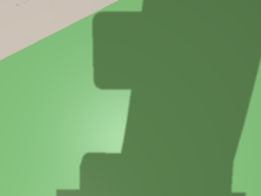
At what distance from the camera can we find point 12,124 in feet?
0.601

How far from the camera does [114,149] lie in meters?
0.182

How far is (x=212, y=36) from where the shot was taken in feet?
0.605

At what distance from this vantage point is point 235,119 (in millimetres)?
183
